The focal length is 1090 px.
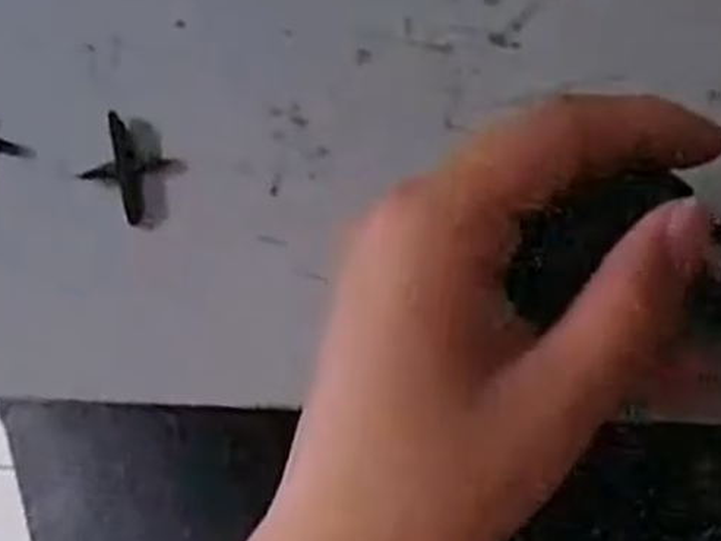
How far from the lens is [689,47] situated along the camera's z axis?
274 mm

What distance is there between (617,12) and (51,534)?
305 millimetres

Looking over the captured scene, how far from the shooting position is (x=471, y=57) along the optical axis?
0.279 meters

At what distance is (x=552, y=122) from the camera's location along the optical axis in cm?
22.2

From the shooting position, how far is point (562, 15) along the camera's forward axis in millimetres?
278

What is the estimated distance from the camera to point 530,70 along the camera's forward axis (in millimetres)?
277

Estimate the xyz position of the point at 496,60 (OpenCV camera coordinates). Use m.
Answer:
(0.035, -0.053, 0.278)

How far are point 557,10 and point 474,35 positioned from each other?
0.022 meters

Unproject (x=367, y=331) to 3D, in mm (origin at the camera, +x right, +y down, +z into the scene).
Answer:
(2, 12, 217)

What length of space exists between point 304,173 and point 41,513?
0.764ft

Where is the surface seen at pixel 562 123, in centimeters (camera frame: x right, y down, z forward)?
(4.2, -3.0, 22.2)

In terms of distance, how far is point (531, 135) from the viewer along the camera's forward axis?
0.727ft

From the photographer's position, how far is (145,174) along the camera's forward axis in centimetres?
28.7

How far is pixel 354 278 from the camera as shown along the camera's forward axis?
8.64 inches

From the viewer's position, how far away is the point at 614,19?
0.276 meters

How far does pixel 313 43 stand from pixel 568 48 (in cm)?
6.6
